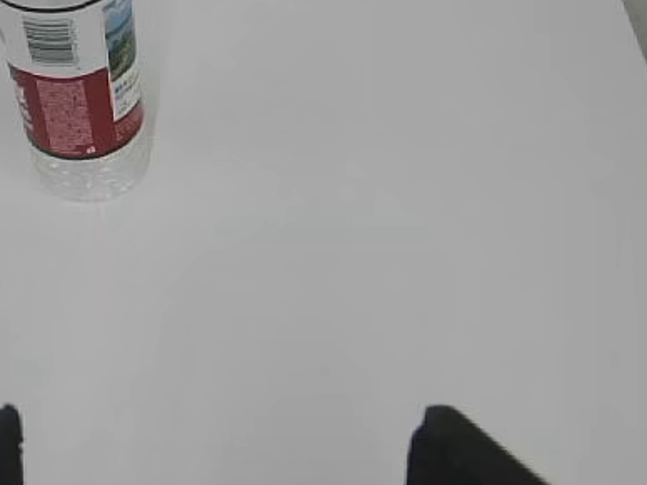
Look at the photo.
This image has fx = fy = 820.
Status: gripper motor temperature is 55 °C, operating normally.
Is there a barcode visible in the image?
Yes, there is.
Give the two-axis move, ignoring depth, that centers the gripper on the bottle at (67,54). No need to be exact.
left by 0.06m, up by 0.01m
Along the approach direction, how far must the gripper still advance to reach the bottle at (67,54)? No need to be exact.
0.27m
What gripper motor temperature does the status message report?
55 °C
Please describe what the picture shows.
The picture shows the lower part of a clear plastic bottle with a red and white label standing on a plain, light-coloured surface, with dark gripper tips visible at the bottom edge.
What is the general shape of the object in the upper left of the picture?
Roughly cylindrical
